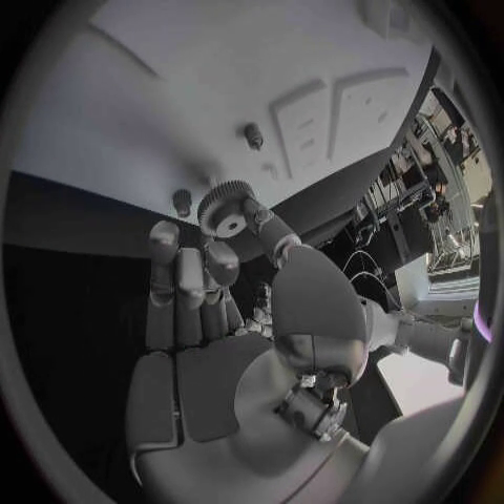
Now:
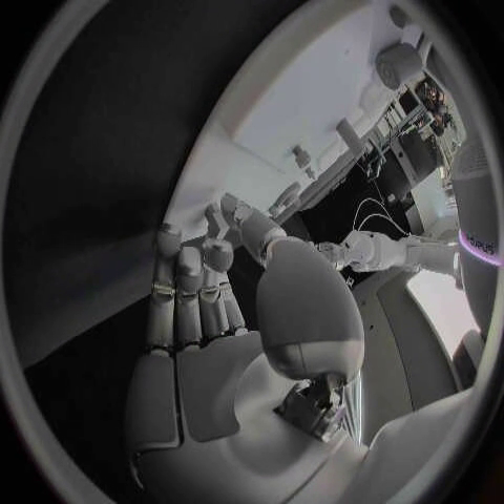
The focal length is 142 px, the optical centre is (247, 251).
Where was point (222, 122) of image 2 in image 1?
out of view
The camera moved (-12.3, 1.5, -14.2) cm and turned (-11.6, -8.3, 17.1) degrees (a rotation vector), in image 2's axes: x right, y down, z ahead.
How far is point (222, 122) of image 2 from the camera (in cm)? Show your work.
Match in image 1: out of view, so can't triangulate
Depth by eye: about 6.1 cm
